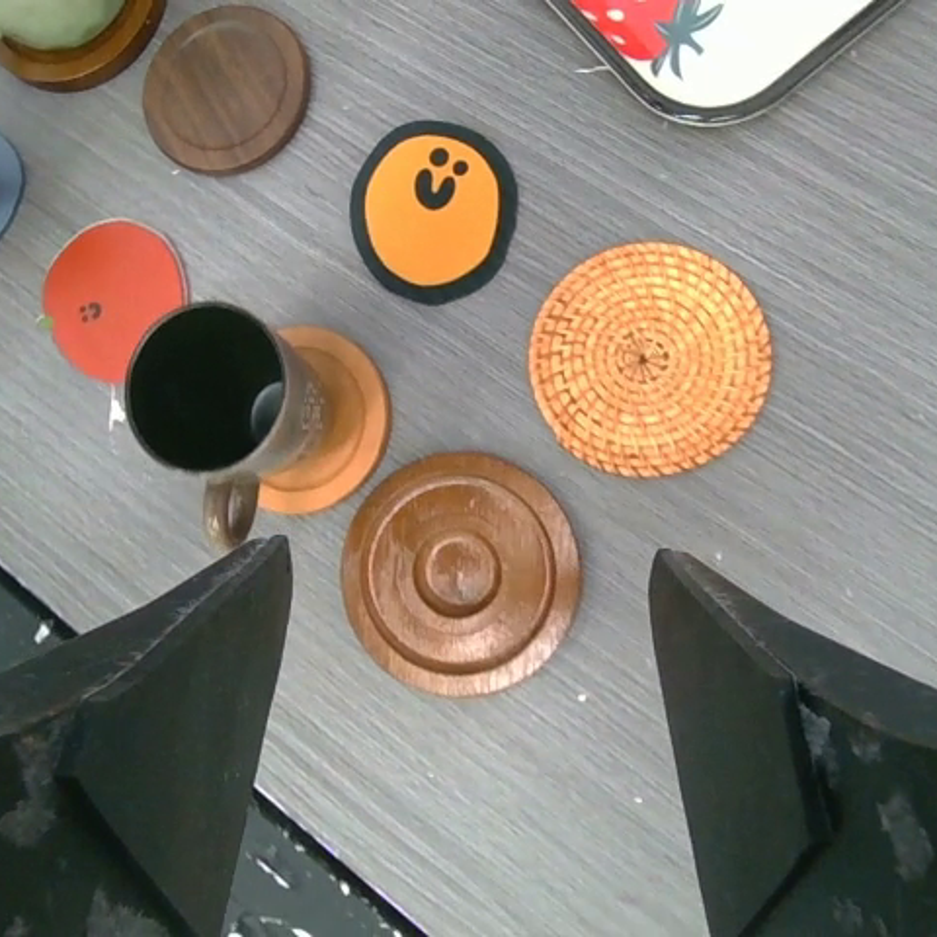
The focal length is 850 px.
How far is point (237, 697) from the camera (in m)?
0.12
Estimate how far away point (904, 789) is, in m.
0.06
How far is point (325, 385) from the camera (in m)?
0.40
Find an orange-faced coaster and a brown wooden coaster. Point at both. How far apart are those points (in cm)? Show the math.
Orange-faced coaster: pixel (114, 284), depth ≈ 43.1 cm
Brown wooden coaster: pixel (459, 551), depth ≈ 38.2 cm
Gap across the image ≈ 22.2 cm
Depth gap = 43.1 - 38.2 = 4.9 cm
Straight-line distance = √(gap across the image² + depth gap²) = √(22.2² + 4.9²) = 22.7 cm
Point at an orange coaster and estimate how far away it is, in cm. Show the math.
Pixel: (649, 362)
Edges: (529, 359), (770, 359)
Size in pixels = 770 - 529 = 241 px
Real size ≈ 10.6 cm
Depth = focal length × real size / size in pixels = 850 × 10.6 / 241 = 37.4 cm
